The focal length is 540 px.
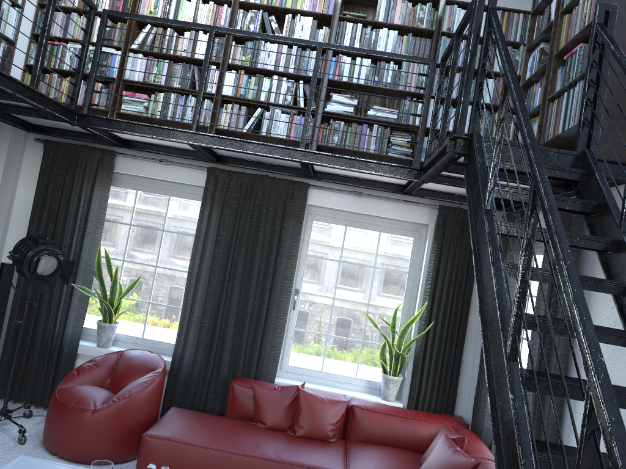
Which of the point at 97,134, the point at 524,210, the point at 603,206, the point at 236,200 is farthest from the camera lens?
the point at 236,200

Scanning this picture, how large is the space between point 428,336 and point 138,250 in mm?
2772

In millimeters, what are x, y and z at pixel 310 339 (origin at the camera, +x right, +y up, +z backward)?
(-20, -1169, -4978)

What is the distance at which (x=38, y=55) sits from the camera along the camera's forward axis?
354cm

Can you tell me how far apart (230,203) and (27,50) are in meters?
2.29

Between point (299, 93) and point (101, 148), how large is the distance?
6.32ft

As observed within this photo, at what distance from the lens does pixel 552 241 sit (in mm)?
1486

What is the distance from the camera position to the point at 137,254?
16.8ft

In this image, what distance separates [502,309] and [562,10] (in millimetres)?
2443

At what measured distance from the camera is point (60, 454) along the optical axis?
3.90 metres

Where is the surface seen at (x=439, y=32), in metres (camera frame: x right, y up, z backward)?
(1.11, 1.58, -4.73)

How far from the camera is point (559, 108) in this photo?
3278 millimetres

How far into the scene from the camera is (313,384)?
489 cm

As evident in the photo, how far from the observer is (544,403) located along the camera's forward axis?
10.3ft

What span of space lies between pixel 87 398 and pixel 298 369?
1.80 metres

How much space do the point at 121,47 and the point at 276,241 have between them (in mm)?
2215

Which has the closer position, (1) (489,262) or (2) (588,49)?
(1) (489,262)

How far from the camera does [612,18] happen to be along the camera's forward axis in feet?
9.34

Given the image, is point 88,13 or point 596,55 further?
point 88,13

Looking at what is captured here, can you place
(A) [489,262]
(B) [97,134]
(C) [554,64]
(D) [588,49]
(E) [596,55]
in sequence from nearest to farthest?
1. (A) [489,262]
2. (E) [596,55]
3. (D) [588,49]
4. (C) [554,64]
5. (B) [97,134]

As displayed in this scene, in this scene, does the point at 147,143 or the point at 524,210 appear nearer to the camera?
the point at 524,210

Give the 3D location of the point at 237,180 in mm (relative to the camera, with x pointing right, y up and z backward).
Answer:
(-680, 292, -4878)

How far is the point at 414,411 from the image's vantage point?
4489 mm
